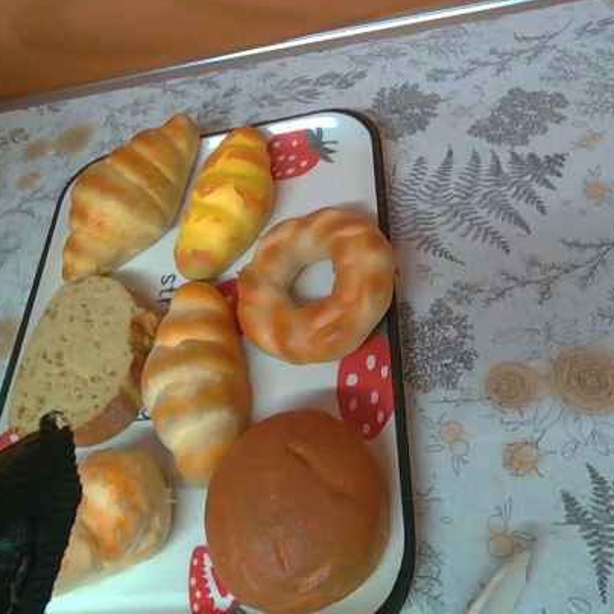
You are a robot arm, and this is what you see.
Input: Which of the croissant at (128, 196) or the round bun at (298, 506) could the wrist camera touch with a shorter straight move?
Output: The round bun
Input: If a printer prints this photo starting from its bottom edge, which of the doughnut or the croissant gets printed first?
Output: The doughnut
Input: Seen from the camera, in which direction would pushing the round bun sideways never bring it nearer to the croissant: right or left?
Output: Right
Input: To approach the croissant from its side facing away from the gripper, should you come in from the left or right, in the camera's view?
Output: Left
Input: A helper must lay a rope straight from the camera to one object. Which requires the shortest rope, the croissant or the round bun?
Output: The round bun
